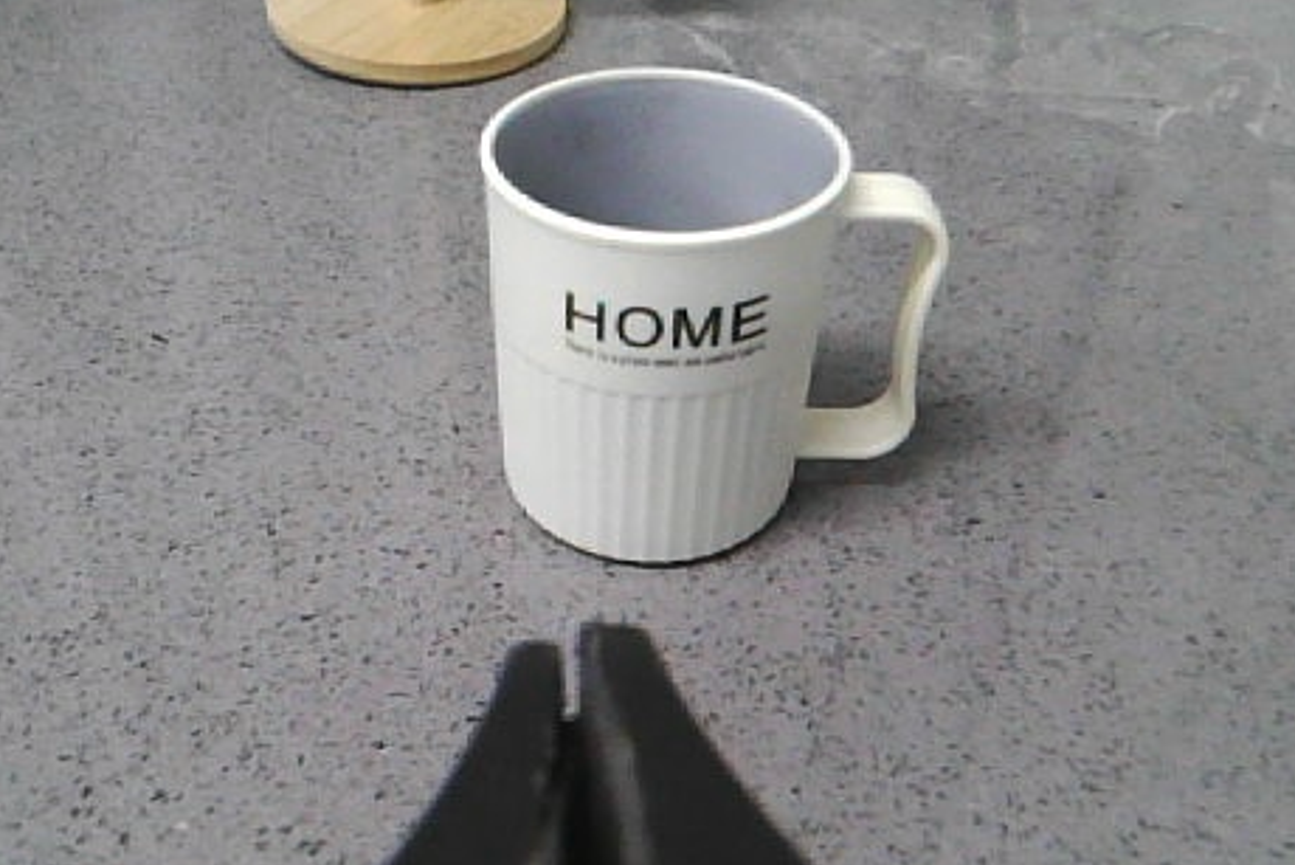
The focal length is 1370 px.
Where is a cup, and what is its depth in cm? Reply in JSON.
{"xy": [671, 207], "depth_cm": 34.3}
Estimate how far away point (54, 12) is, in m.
0.59
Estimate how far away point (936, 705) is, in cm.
29.5
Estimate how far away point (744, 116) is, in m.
0.33
